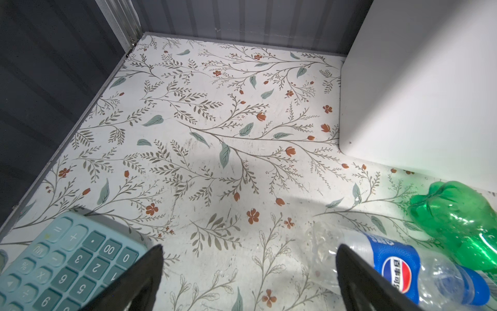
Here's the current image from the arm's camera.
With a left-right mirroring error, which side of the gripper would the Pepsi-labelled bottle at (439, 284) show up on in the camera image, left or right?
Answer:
left
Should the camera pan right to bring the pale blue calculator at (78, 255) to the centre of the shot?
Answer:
no
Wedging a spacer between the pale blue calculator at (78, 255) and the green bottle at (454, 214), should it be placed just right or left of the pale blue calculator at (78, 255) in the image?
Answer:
right
